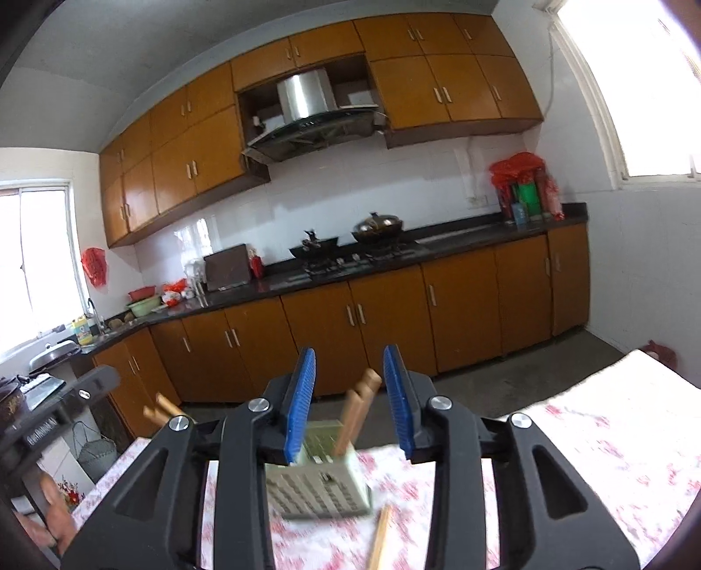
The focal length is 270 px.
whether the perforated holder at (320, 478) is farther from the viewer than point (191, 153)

Nope

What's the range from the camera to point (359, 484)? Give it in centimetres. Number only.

24.8

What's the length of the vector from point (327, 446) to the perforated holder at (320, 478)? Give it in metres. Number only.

0.050

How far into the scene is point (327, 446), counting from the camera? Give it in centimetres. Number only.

28.1

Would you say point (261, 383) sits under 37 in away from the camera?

Nope

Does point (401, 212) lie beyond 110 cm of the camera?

Yep

